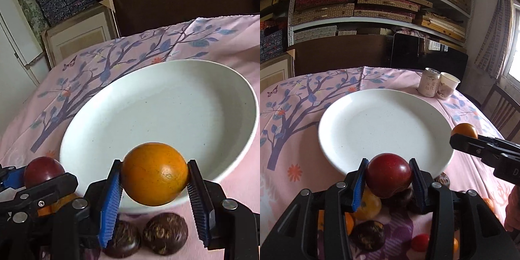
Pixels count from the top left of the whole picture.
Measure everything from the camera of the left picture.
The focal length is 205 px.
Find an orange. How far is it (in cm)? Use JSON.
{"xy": [154, 173], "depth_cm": 9.9}
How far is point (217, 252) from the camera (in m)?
0.14
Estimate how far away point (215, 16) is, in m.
0.97
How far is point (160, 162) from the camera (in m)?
0.10
